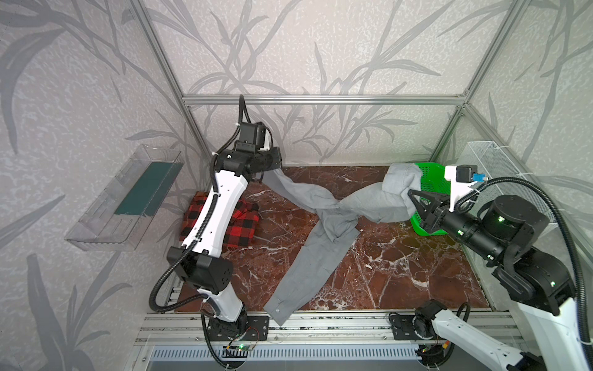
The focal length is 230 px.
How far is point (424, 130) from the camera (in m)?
1.128
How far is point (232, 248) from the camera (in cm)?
94.8
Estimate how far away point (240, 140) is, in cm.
57.1
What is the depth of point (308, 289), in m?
0.840
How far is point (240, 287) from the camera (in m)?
0.847
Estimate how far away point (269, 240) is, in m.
0.965
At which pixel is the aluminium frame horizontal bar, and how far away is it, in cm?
(186, 98), 96.4 cm
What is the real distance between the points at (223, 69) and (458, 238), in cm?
95.8
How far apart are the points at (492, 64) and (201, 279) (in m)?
1.174
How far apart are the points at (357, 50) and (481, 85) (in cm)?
52.3
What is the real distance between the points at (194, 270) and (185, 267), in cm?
3.0
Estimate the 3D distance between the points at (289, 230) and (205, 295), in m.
0.500
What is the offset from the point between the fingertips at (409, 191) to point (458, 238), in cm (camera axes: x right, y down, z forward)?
5.3, 9.0, -10.1
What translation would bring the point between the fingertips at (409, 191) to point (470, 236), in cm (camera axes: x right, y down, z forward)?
6.2, 8.1, -12.2
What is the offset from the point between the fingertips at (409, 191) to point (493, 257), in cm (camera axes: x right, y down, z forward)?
8.5, 11.3, -14.7
